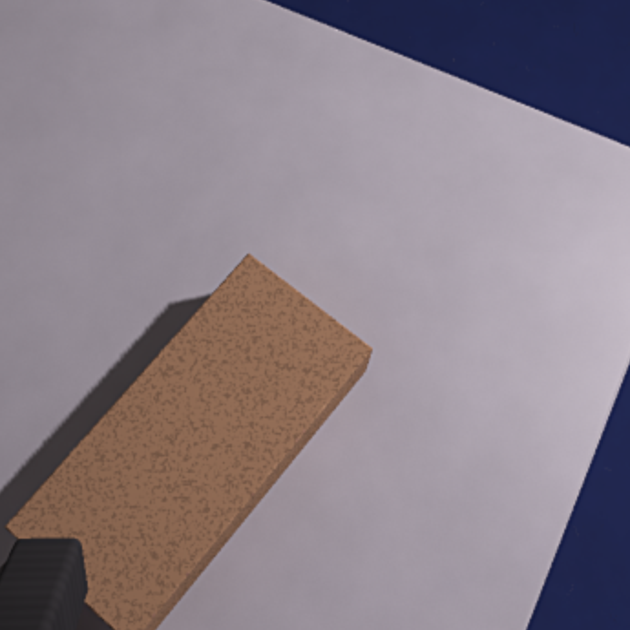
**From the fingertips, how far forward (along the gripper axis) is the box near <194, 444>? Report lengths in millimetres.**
About 221 millimetres

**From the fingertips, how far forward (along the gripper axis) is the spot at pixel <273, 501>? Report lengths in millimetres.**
About 242 millimetres

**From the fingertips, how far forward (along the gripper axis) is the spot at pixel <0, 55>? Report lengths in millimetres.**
About 404 millimetres

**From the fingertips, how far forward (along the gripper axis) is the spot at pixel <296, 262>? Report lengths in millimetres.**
About 319 millimetres

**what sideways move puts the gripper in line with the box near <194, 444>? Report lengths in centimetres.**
Left by 4.9 centimetres

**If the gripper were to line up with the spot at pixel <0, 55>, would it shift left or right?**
Left

